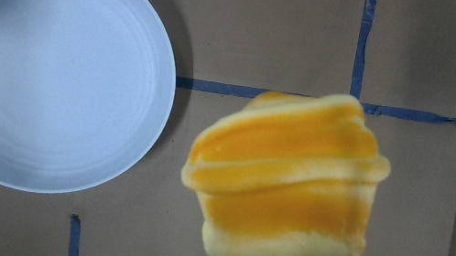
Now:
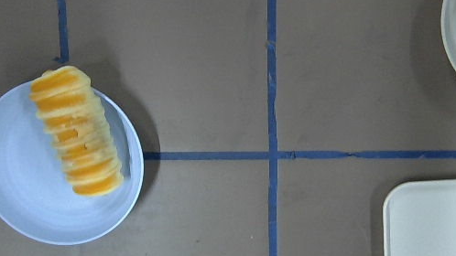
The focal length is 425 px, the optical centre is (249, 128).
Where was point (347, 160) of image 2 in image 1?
[444, 126]
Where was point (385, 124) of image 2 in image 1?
out of view
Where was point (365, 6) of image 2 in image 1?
out of view
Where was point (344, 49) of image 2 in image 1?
out of view
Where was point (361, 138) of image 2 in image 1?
out of view
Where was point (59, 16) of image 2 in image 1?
out of view
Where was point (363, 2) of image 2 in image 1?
out of view
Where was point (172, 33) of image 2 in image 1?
out of view
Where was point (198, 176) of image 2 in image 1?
hidden
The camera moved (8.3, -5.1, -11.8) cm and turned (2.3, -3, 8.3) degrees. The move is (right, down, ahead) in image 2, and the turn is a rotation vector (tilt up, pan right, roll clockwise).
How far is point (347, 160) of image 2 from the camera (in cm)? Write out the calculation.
In image 1: (444, 126)
Lens distortion: small
With the camera's turn undone = (444, 126) rotated by (-2.3, 3, -8.3) degrees = (470, 113)
Disparity in x = 470 - 347 = 123 px
Pixels from centre = 470 - 249 = 221 px
Depth = (focal length · move right - pixels from centre · move ahead) / disparity = (425 · 8.3 - 221 · (-11.8)) / 123 = (3527.5 - (-2607.8)) / 123 = 6135.3 / 123 = 49.9 cm
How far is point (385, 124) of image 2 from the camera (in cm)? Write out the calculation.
In image 1: out of view, so can't triangulate
Depth by eye ≈ 49.1 cm
